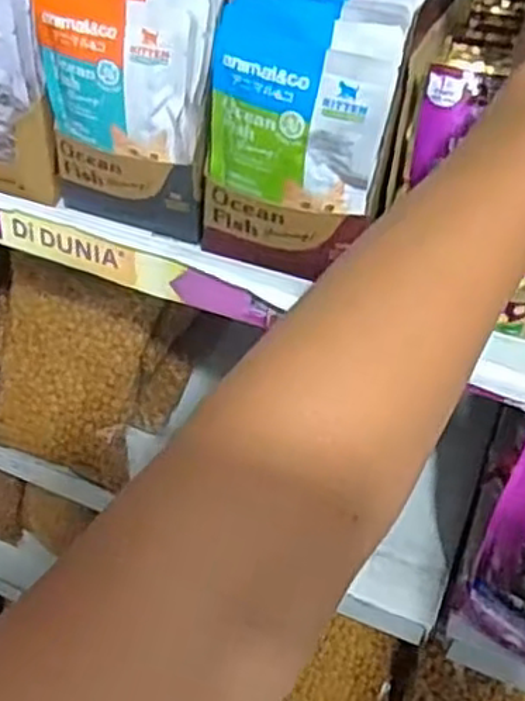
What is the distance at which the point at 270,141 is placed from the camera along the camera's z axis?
0.43 m

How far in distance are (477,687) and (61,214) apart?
1.839ft

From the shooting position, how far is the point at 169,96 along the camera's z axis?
0.45 meters

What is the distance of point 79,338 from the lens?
0.69 meters

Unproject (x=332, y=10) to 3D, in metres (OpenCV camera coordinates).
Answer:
(0.035, -0.175, 0.425)

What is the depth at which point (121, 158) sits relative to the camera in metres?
0.48

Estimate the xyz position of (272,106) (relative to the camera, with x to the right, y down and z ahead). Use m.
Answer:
(0.003, -0.123, 0.415)

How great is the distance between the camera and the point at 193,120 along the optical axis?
46.4 centimetres

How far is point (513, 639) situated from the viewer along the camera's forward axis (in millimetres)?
648

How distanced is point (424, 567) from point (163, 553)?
543mm

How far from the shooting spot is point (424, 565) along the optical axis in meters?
0.71

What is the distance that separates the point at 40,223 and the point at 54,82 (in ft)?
0.31

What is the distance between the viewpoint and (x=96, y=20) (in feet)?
1.49

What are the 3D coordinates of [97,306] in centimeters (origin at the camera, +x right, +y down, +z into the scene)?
(-14.1, -3.7, 68.0)

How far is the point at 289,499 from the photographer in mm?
223

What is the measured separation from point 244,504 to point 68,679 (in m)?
0.06
